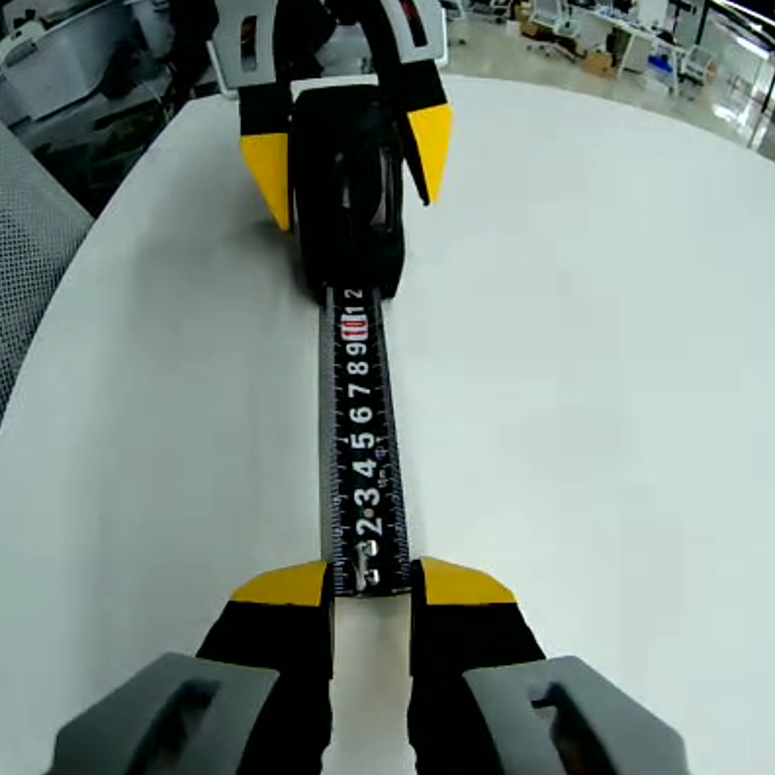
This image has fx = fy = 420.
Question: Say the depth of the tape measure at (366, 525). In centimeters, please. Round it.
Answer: ~11 centimeters

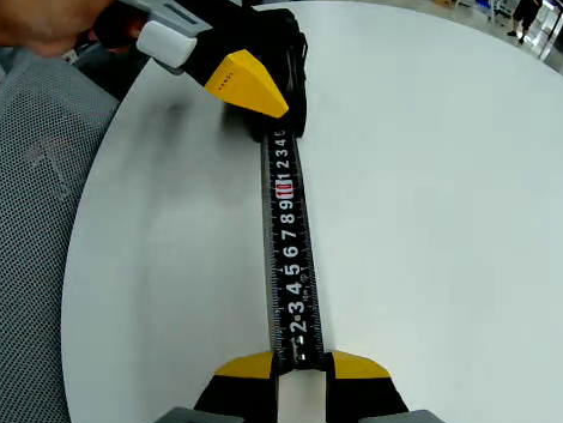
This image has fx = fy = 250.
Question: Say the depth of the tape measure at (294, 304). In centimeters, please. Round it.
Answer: ~11 centimeters

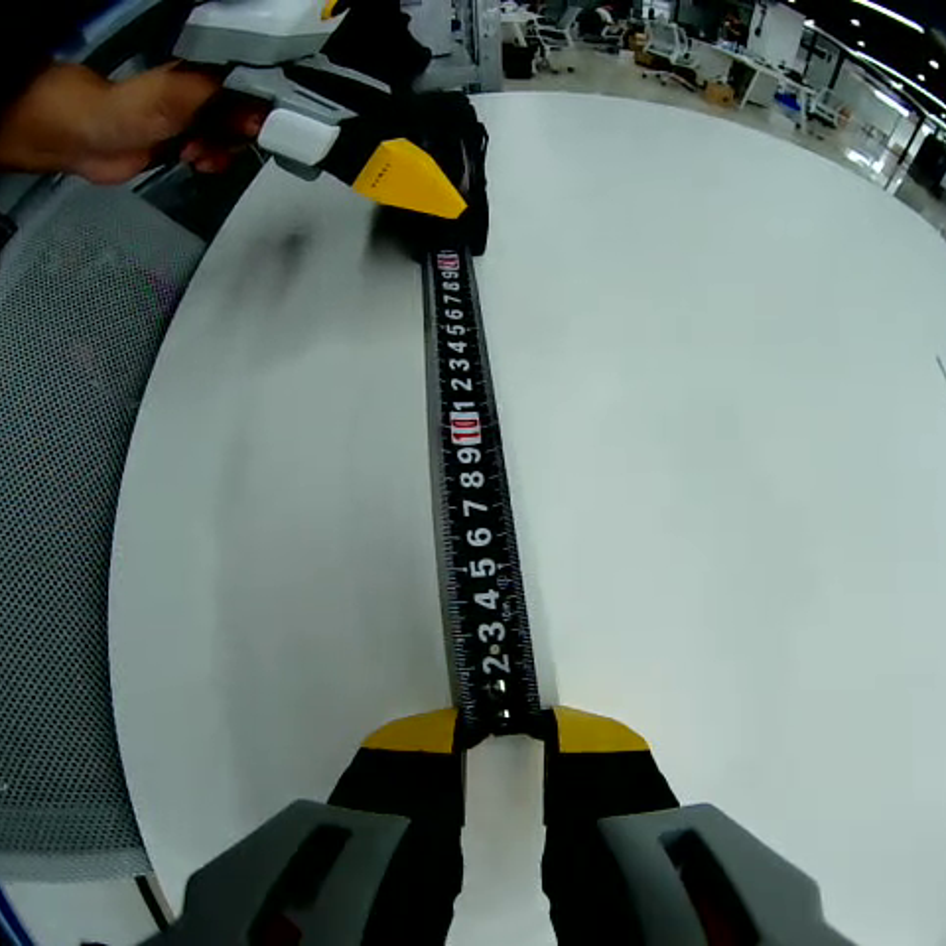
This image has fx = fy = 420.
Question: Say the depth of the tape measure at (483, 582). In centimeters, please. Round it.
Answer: ~12 centimeters

